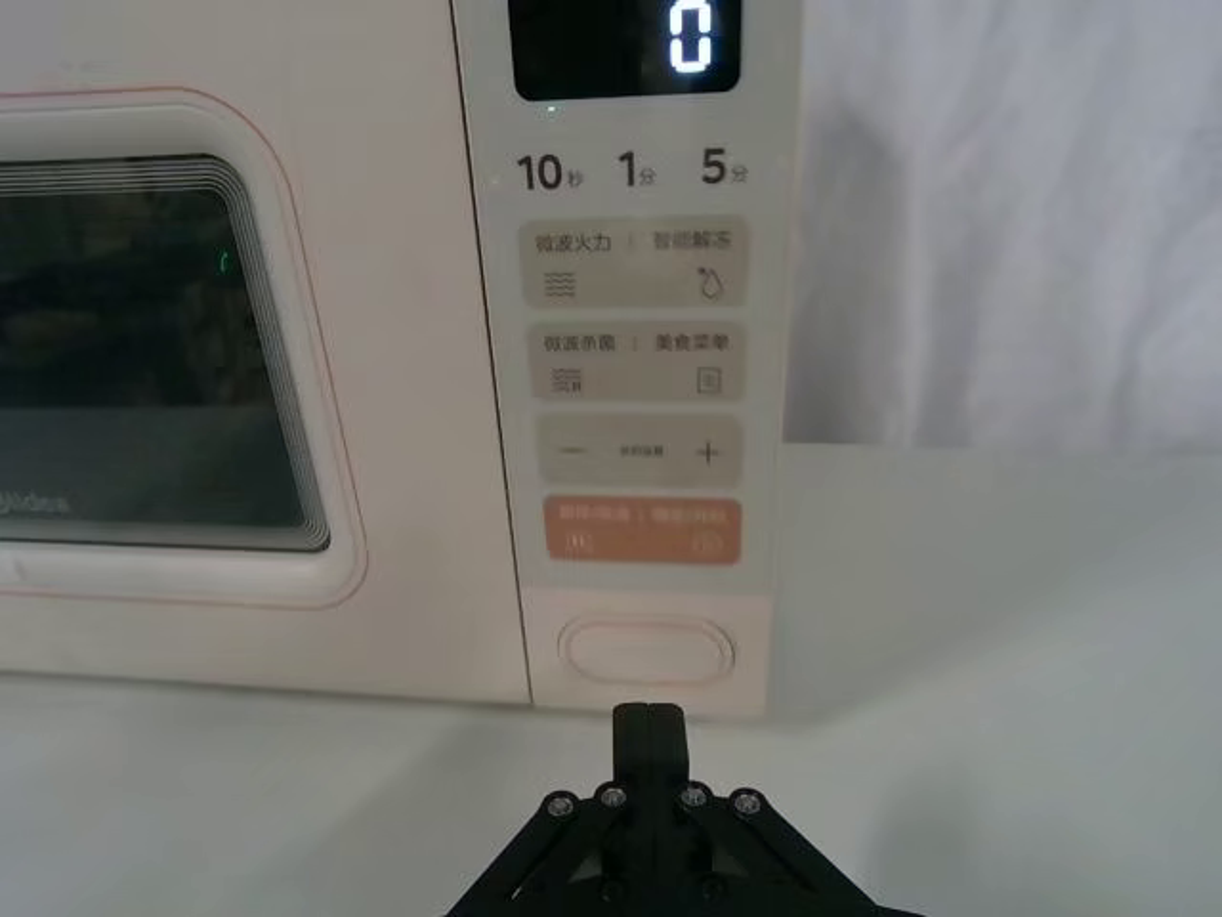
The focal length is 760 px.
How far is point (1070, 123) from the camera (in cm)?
45.4
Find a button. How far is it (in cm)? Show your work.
Pixel: (648, 650)
Edge pixels: (560, 651), (732, 651)
Apparent size = 732 - 560 = 172 px
Actual size ≈ 5.7 cm
Distance from the camera = focal length × actual size / apparent size = 760 × 5.7 / 172 = 25.2 cm
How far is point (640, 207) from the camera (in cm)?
18.5
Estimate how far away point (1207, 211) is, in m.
0.460
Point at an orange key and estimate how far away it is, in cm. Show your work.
Pixel: (644, 532)
Edge pixels: (546, 526), (739, 533)
Apparent size = √((739 - 546)² + (533 - 526)²) = 193 px
Actual size ≈ 5.8 cm
Distance from the camera = focal length × actual size / apparent size = 760 × 5.8 / 193 = 22.8 cm
